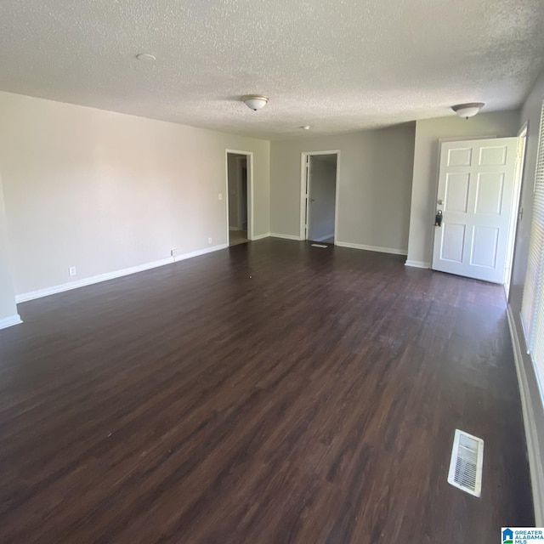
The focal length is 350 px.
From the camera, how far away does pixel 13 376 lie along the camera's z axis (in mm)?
2717

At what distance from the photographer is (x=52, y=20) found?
2.17m

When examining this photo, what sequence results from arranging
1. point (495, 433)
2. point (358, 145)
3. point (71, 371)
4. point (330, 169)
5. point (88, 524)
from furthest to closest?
point (330, 169), point (358, 145), point (71, 371), point (495, 433), point (88, 524)

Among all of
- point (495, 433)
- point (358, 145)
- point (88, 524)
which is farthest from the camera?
point (358, 145)

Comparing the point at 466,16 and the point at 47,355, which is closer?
the point at 466,16

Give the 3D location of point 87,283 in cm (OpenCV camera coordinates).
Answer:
(-266, 17, 498)

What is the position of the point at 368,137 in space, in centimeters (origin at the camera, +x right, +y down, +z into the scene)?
(192, -268, 689)

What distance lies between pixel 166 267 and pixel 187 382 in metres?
3.73

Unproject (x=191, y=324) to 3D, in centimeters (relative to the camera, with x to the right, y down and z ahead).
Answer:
(-86, 56, 372)

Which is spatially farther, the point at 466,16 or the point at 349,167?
the point at 349,167

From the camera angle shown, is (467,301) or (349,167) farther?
(349,167)

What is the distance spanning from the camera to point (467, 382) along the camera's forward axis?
2.64 metres

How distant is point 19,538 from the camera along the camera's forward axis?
1.48m

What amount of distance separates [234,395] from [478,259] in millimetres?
4373

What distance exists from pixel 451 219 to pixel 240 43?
164 inches

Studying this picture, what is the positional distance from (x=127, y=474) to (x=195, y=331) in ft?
5.91

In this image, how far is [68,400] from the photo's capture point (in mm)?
2434

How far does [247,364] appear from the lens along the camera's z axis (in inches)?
114

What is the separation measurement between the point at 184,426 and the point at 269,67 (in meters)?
2.92

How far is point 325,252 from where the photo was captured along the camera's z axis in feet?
23.5

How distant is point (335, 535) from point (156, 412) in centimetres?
134

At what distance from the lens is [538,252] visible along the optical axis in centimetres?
238

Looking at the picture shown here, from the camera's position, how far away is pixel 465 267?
5.27 meters
